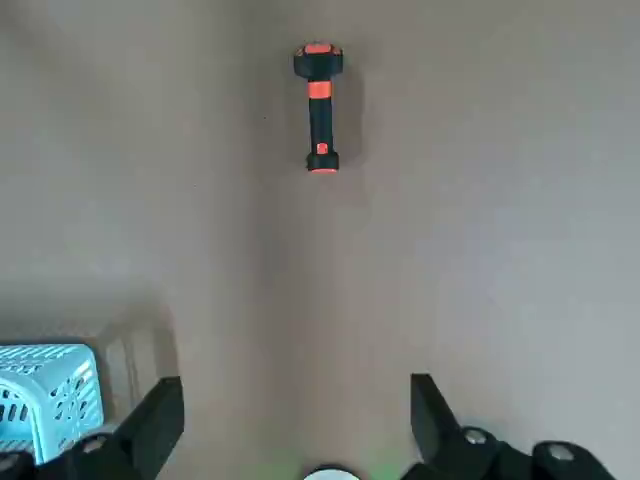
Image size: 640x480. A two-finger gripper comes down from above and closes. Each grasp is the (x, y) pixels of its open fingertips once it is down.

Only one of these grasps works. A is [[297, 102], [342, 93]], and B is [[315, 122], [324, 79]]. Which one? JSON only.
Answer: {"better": "A", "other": "too_narrow"}

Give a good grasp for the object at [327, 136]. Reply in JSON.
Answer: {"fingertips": [[302, 110], [337, 111]]}

